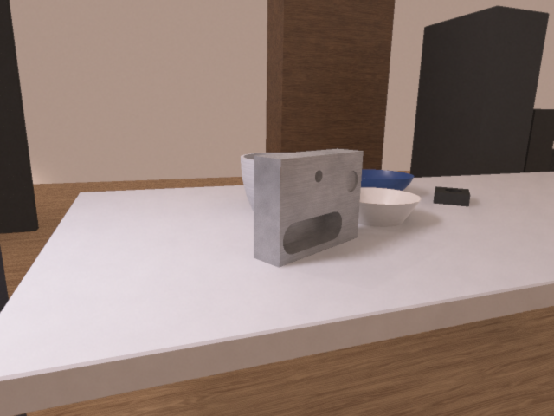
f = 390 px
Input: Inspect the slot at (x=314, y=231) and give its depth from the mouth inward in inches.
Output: 1.1
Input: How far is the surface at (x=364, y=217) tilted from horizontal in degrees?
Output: 58
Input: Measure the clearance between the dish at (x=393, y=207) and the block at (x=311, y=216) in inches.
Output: 1.5
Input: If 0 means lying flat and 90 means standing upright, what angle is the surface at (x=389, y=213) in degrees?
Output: 58
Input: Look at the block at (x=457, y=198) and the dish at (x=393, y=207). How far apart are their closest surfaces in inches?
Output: 5.0
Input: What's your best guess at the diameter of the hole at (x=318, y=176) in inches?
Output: 0.6
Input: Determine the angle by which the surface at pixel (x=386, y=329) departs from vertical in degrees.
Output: 0
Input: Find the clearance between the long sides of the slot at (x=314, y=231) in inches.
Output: 1.4
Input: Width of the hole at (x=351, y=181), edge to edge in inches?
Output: 1.1
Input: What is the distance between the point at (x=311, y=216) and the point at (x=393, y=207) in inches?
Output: 6.6
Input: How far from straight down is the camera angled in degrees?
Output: 76
